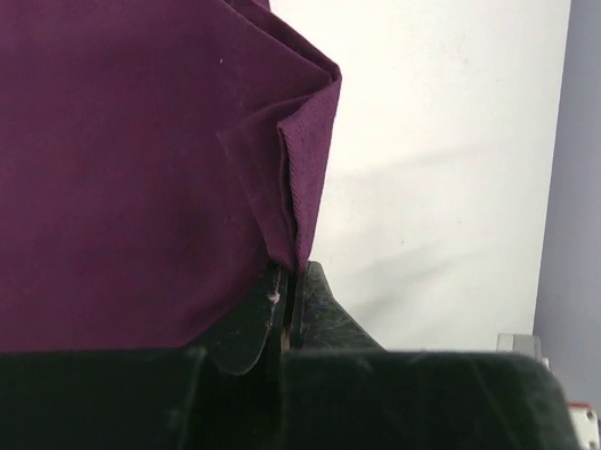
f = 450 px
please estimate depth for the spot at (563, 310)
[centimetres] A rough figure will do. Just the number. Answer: 65
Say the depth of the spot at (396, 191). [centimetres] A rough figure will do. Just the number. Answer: 43
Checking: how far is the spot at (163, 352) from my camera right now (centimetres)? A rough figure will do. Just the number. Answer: 3
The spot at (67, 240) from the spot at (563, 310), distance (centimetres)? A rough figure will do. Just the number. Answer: 67
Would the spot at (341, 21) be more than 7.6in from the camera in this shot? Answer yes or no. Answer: yes
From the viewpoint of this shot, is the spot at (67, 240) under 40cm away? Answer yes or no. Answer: yes
